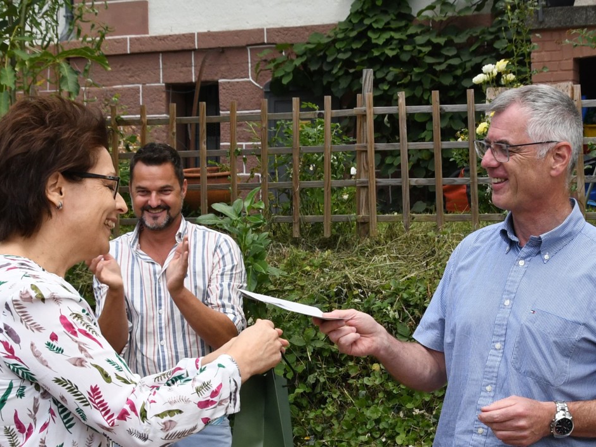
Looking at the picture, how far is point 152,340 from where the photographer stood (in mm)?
3194

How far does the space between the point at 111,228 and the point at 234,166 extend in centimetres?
353

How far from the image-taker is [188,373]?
6.03ft

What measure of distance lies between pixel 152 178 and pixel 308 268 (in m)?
1.66

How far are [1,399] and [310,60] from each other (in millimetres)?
7022

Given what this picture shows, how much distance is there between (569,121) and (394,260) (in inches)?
112

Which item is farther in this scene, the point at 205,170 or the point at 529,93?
the point at 205,170

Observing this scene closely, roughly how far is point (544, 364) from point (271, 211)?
3.85 metres

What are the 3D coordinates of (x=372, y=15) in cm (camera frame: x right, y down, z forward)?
(78, -217, 810)

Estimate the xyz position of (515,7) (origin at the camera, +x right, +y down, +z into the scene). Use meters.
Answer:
(2.12, -2.11, 7.56)

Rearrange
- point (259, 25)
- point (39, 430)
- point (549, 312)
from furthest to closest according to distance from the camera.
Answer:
point (259, 25) → point (549, 312) → point (39, 430)

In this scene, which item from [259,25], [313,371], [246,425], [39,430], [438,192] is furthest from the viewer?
[259,25]

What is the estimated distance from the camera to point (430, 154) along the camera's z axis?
7.46 meters

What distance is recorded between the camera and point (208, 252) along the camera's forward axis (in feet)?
10.9

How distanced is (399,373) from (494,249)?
19.4 inches

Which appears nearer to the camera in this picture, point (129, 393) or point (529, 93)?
point (129, 393)

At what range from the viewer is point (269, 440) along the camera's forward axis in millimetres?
2648

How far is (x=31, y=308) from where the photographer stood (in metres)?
1.68

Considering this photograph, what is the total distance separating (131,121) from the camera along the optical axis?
19.1 ft

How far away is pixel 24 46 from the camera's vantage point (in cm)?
515

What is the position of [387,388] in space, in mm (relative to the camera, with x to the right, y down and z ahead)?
(504, 927, 4361)

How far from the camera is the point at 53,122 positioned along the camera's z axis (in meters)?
1.93

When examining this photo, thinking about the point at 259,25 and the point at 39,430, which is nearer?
the point at 39,430
